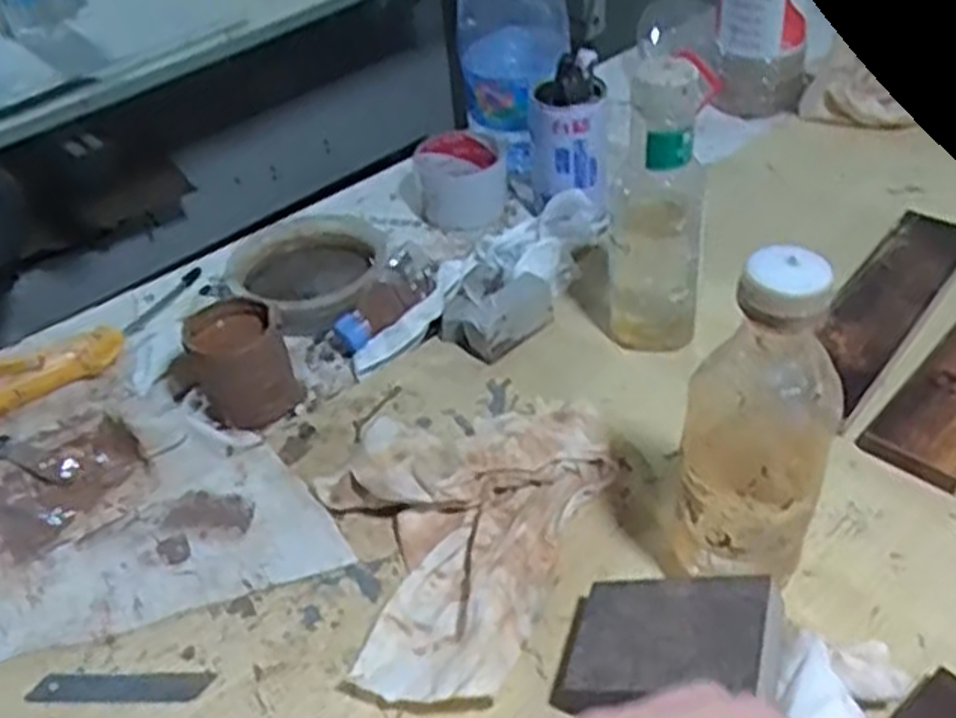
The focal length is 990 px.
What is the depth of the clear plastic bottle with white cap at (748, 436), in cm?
48.6
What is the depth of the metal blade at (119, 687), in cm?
53.1
